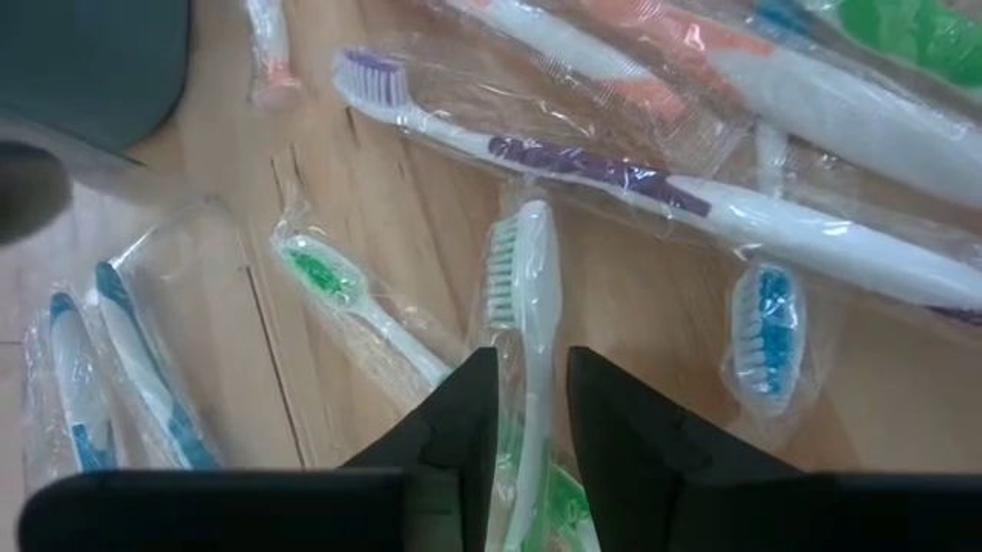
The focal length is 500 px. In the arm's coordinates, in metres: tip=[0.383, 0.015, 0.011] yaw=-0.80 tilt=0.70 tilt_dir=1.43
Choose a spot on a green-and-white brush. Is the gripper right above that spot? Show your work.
Green-and-white brush: pixel (522, 328)
Going straight down, the gripper lands at: (558, 368)
Error right in the picture ≈ -0.008 m
Error up in the picture ≈ 0.010 m
Picture right, in the arm's axes = (cos(yaw), sin(yaw)) = (cos(-0.80), sin(-0.80)) = (0.697, -0.717)
Picture up, in the arm's axes = (-sin(yaw), cos(yaw)) = (0.717, 0.697)
Move = error right * picture right + error up * picture up = -0.008 * (0.697, -0.717) + 0.010 * (0.717, 0.697) = (0.002, 0.013) m
Goal = tip + move = (0.383, 0.015) + (0.002, 0.013) = (0.385, 0.028) m
Distance to move = sqrt(0.002^2 + 0.013^2) = 0.013 m
Lined up (within 0.02 m)? 0.013 < 0.02, so yes
